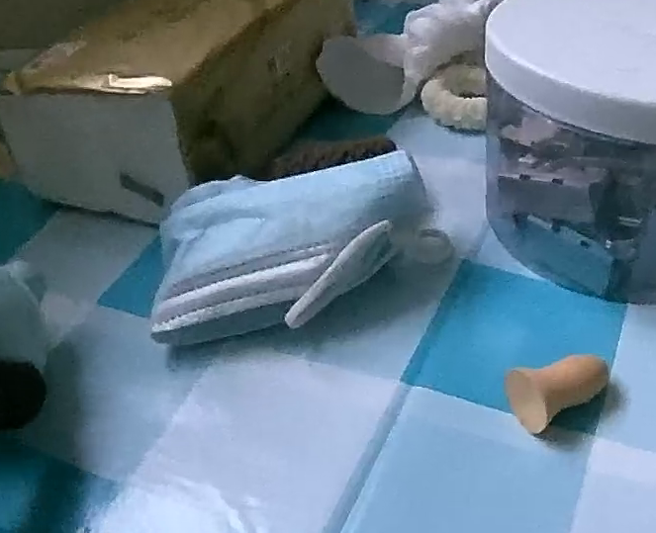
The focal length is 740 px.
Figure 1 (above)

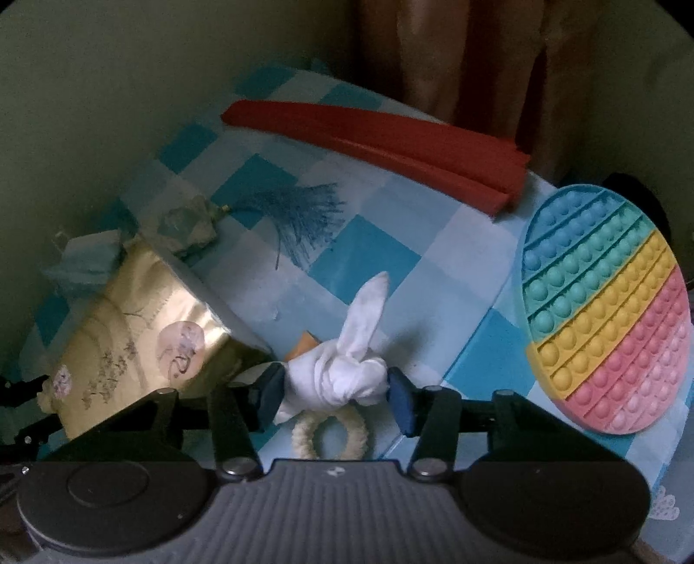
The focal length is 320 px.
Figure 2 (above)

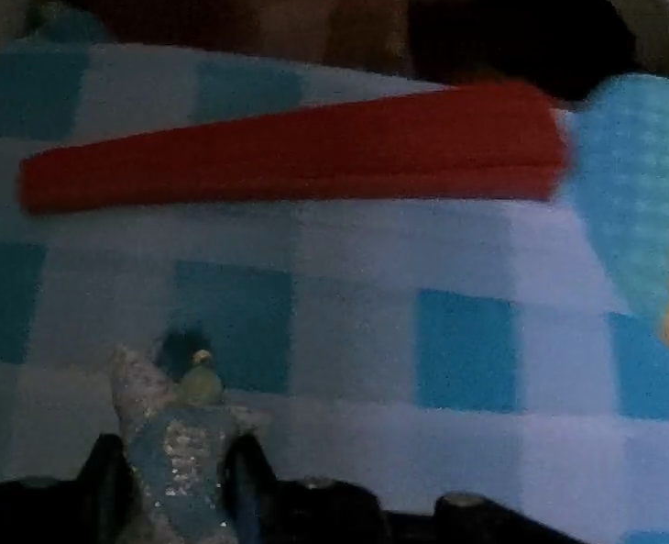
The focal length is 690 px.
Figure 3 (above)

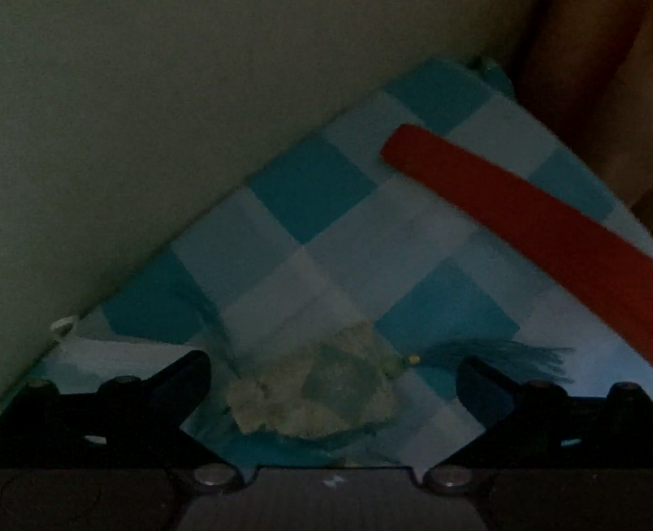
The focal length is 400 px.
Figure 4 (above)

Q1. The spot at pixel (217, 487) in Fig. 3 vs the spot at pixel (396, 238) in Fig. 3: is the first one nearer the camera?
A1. yes

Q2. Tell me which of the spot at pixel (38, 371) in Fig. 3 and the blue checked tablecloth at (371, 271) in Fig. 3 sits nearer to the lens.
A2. The spot at pixel (38, 371) in Fig. 3, I think.

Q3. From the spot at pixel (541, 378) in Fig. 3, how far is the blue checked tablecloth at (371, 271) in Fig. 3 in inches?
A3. They're about 3.8 inches apart.

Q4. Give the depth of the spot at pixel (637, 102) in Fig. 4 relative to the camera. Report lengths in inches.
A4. That's 8.3 inches.

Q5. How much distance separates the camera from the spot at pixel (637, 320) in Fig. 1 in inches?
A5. Roughly 8.2 inches.

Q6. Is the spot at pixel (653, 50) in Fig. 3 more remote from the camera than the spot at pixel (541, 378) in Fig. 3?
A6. yes

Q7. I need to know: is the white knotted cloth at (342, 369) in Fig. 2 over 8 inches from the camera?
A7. no

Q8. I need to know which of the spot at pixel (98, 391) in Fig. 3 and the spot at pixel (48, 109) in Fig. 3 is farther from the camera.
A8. The farther one is the spot at pixel (48, 109) in Fig. 3.

